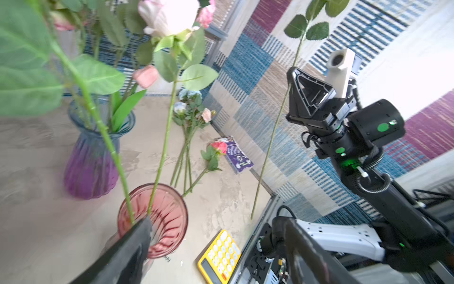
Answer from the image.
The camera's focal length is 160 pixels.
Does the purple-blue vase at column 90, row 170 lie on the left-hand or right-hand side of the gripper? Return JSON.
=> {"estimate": "left"}
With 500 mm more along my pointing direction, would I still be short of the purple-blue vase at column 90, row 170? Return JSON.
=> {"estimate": false}
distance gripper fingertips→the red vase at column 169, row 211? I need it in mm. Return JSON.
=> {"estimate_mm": 209}
